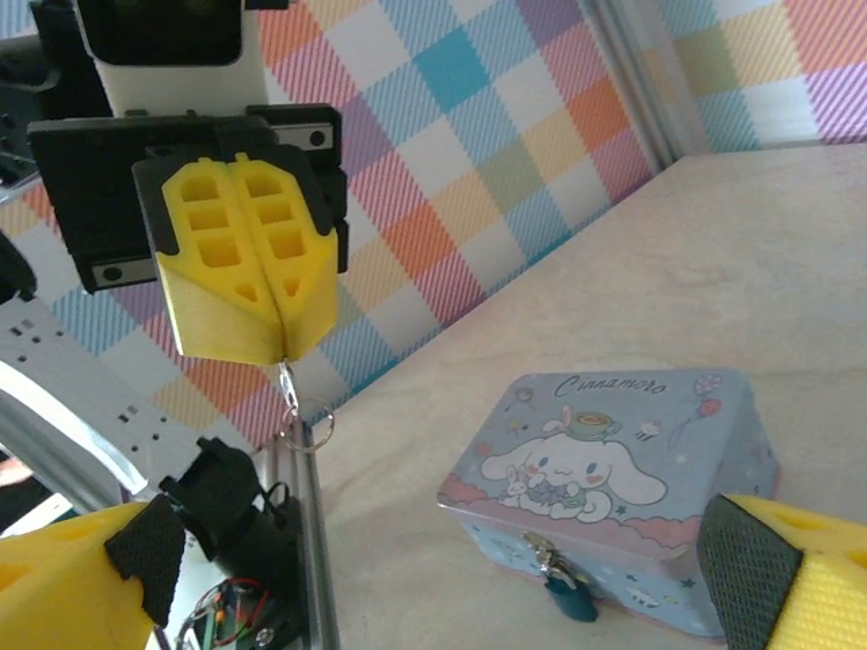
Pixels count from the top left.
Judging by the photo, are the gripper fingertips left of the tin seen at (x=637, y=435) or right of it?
left
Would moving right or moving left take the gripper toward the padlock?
right
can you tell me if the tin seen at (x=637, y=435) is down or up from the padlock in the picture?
up
